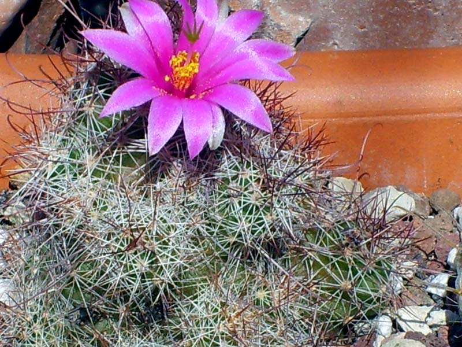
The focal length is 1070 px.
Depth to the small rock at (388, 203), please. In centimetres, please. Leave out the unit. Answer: 26.0
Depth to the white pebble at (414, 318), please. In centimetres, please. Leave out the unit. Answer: 24.1
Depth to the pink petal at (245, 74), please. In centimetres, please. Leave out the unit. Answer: 19.9
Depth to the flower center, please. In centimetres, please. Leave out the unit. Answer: 20.0
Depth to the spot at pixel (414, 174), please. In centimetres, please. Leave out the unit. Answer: 27.2
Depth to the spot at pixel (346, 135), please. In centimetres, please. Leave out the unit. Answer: 26.7
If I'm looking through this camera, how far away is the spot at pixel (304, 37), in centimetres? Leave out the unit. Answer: 32.7
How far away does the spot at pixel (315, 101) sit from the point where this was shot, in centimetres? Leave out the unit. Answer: 26.7
